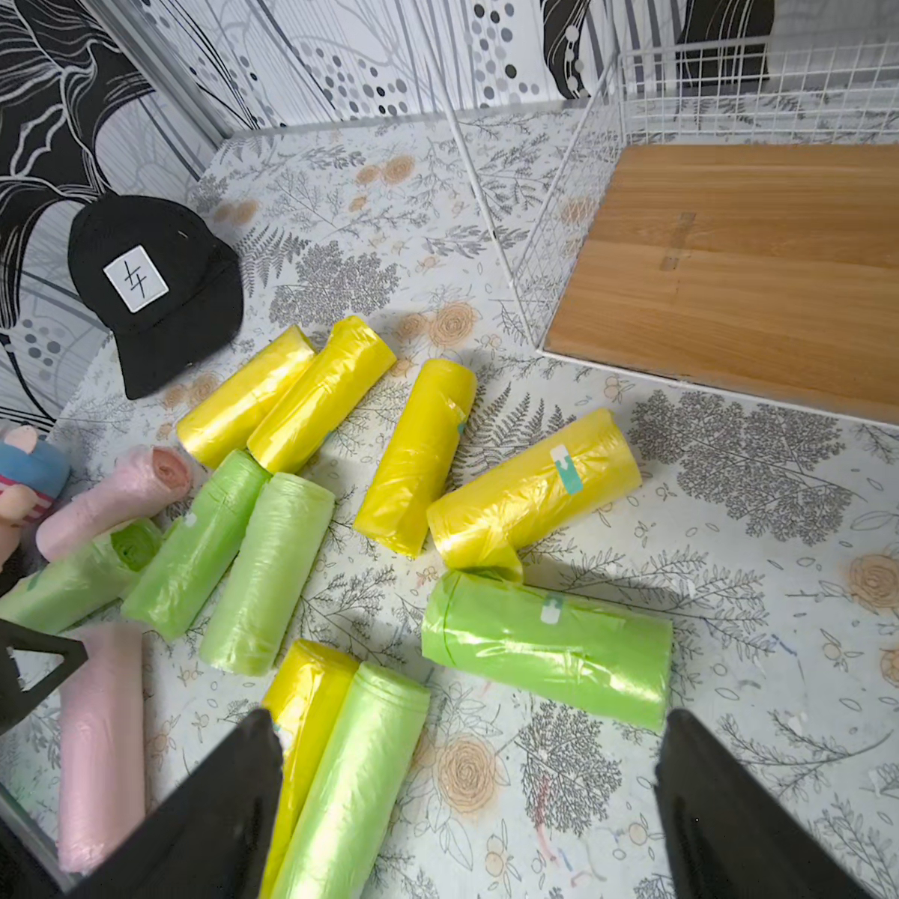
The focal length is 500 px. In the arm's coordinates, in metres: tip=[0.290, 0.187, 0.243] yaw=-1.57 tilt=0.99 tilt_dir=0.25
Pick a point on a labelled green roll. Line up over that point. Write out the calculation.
Labelled green roll: pixel (177, 582)
Going straight down, the gripper lands at: (611, 733)
Offset right in the image ≈ -0.307 m
Offset up in the image ≈ 0.093 m
Image right, in the arm's axes = (cos(yaw), sin(yaw)) = (cos(-1.57), sin(-1.57)) = (0.001, -1.000)
Image up, in the arm's axes = (-sin(yaw), cos(yaw)) = (1.000, 0.001)
Move = offset right * image right + offset up * image up = -0.307 * (0.001, -1.000) + 0.093 * (1.000, 0.001) = (0.093, 0.307) m
New position = tip + move = (0.290, 0.187) + (0.093, 0.307) = (0.383, 0.494) m
Length of the move = sqrt(0.093^2 + 0.307^2) = 0.321 m
Lined up before the move (within 0.02 m)? 0.321 >= 0.02, so no
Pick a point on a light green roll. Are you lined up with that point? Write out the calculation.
Light green roll: pixel (347, 810)
Going straight down, the gripper lands at: (611, 733)
Offset right in the image ≈ -0.143 m
Offset up in the image ≈ -0.036 m
Image right, in the arm's axes = (cos(yaw), sin(yaw)) = (cos(-1.57), sin(-1.57)) = (0.001, -1.000)
Image up, in the arm's axes = (-sin(yaw), cos(yaw)) = (1.000, 0.001)
Move = offset right * image right + offset up * image up = -0.143 * (0.001, -1.000) + (-0.036) * (1.000, 0.001) = (-0.036, 0.143) m
New position = tip + move = (0.290, 0.187) + (-0.036, 0.143) = (0.254, 0.330) m
Length of the move = sqrt((-0.036)^2 + 0.143^2) = 0.147 m
Lined up (within 0.02 m)? 0.147 >= 0.02, so no
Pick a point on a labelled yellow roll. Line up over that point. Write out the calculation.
Labelled yellow roll: pixel (407, 485)
Going straight down, the gripper lands at: (611, 733)
Offset right in the image ≈ -0.113 m
Offset up in the image ≈ 0.139 m
Image right, in the arm's axes = (cos(yaw), sin(yaw)) = (cos(-1.57), sin(-1.57)) = (0.001, -1.000)
Image up, in the arm's axes = (-sin(yaw), cos(yaw)) = (1.000, 0.001)
Move = offset right * image right + offset up * image up = -0.113 * (0.001, -1.000) + 0.139 * (1.000, 0.001) = (0.139, 0.113) m
New position = tip + move = (0.290, 0.187) + (0.139, 0.113) = (0.429, 0.300) m
Length of the move = sqrt(0.139^2 + 0.113^2) = 0.179 m
Lined up before the move (within 0.02 m)? 0.179 >= 0.02, so no
